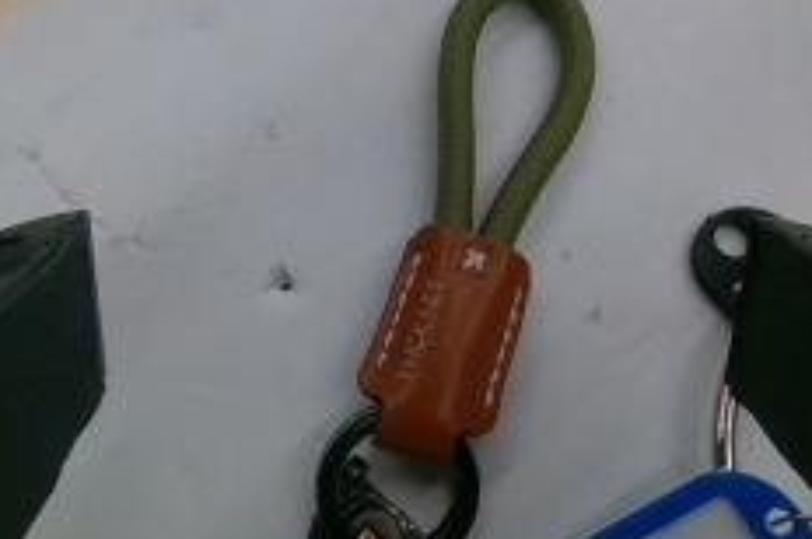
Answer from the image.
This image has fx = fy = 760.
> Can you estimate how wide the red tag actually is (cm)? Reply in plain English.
2.3 cm
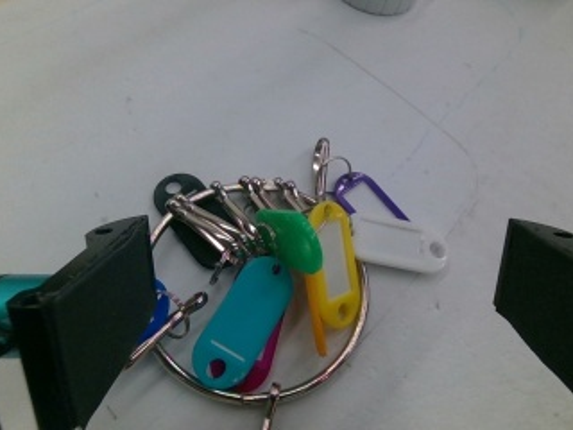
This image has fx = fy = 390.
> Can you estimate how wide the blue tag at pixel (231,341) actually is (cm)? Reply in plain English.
1.9 cm
